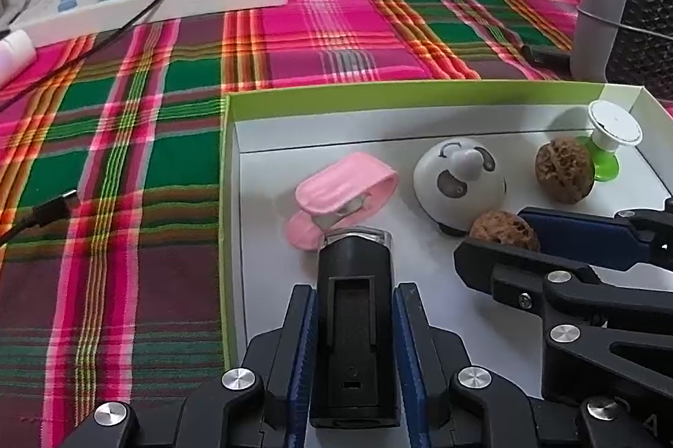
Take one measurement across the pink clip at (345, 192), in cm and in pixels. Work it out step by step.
Actual size ≈ 4.8 cm
Edge pixels: (285, 231), (389, 165)
Size in the image = √((389 - 285)² + (231 - 165)²) = 123 px
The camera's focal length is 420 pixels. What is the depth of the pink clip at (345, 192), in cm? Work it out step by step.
Distance = focal length × actual size / size in the image = 420 × 4.8 / 123 = 16.4 cm
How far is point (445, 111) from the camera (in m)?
0.20
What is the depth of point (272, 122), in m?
0.18
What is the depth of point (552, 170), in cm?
17.7
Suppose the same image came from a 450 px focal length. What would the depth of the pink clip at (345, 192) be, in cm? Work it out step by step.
Distance = focal length × actual size / size in the image = 450 × 4.8 / 123 = 17.6 cm
